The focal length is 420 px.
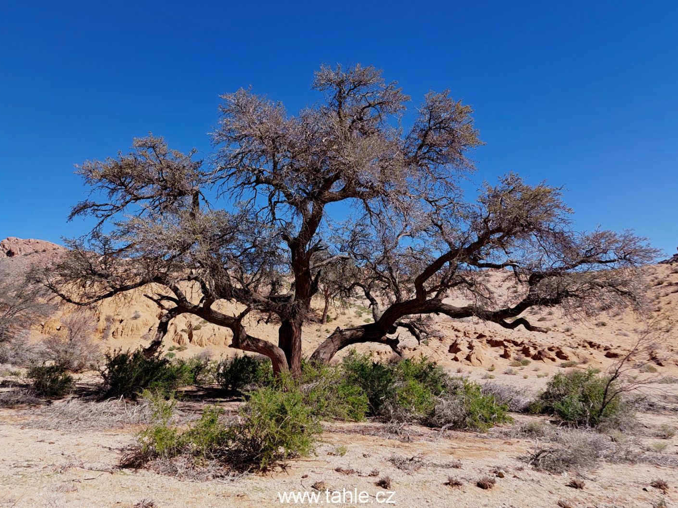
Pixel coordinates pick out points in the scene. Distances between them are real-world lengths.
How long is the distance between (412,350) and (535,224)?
630 inches

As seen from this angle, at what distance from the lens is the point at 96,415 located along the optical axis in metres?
8.05

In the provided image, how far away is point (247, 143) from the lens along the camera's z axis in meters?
9.71

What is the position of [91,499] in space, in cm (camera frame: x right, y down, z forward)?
(-243, 242, 407)

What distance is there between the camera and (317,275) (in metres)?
11.2

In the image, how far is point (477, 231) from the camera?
9.58 meters

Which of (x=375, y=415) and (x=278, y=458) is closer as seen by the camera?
(x=278, y=458)

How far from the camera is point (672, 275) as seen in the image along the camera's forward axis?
40795mm

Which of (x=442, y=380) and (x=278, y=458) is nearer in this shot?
(x=278, y=458)

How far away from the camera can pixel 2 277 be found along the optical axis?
2012 cm

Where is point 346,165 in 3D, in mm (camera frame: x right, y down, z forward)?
(165, -1904, 8922)

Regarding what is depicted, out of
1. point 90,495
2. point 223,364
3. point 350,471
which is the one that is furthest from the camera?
point 223,364

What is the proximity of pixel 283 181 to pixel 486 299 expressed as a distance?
6.04 meters

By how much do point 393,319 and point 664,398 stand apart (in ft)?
31.9

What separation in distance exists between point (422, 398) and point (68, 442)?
265 inches

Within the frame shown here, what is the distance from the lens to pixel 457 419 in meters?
8.62

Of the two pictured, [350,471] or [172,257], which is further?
[172,257]

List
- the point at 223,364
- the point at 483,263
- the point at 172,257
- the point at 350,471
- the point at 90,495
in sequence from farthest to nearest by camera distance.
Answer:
the point at 223,364 → the point at 483,263 → the point at 172,257 → the point at 350,471 → the point at 90,495

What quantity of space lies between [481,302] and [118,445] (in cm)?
845

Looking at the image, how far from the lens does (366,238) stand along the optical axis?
11.8 meters

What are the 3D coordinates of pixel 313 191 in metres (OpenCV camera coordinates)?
(-0.59, -1.47, 9.71)

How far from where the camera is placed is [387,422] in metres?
9.01

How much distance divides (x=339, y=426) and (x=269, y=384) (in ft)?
10.9
